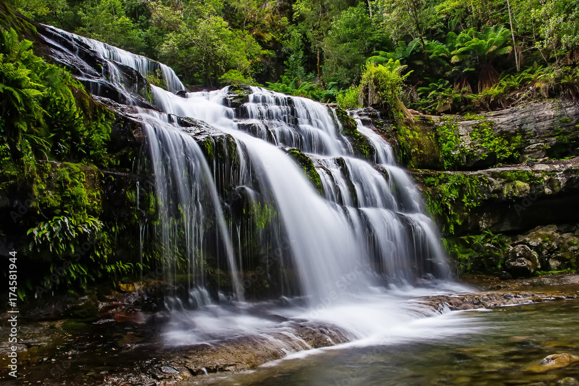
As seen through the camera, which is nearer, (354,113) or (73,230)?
(73,230)

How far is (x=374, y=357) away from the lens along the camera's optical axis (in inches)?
155

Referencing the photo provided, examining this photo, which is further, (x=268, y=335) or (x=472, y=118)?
(x=472, y=118)

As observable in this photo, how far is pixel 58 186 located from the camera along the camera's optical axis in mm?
4906

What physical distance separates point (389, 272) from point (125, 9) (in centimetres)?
2479

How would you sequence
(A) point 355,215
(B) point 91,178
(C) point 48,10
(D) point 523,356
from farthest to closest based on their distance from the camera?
1. (C) point 48,10
2. (A) point 355,215
3. (B) point 91,178
4. (D) point 523,356

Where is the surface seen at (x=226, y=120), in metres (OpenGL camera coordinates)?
(-1.98, 2.28, -11.43)

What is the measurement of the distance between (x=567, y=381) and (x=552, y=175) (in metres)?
8.74

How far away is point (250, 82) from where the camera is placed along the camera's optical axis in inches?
817

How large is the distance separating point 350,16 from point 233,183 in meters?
18.9

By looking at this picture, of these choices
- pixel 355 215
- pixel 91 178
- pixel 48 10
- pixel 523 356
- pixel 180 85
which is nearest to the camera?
pixel 523 356

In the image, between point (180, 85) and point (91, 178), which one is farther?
point (180, 85)

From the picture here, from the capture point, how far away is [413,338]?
462 cm

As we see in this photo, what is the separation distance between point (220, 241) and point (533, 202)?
8577mm

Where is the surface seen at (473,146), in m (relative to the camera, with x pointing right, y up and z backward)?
(6.15, 1.56, -12.12)

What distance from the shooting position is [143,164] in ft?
20.6

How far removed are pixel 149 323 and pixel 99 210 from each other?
71.3 inches

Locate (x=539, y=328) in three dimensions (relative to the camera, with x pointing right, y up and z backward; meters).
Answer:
(3.05, -1.65, -4.44)

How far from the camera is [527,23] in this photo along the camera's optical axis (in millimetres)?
15828

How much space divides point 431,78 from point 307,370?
18917mm

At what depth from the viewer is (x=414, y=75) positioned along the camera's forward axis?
66.4 feet

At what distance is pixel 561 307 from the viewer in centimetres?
563

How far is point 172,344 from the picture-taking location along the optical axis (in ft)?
13.8
